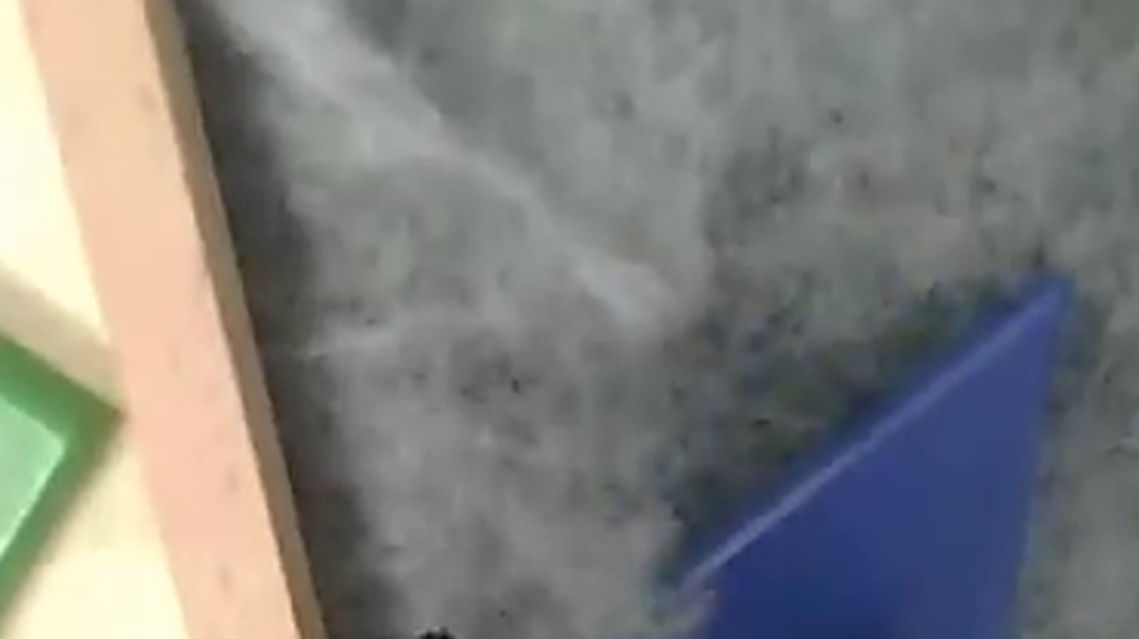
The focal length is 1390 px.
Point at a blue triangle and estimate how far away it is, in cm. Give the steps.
Position in the image: (891, 563)
Edges: (823, 449), (1008, 633)
Size in the image = sqrt((1008 - 823)**2 + (633 - 449)**2) = 261 px
Real size ~ 2.5 cm
Distance from the camera = focal length * real size / size in the image = 1390 * 2.5 / 261 = 13.3 cm
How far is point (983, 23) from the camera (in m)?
0.12
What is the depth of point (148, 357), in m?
0.12
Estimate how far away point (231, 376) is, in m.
0.12
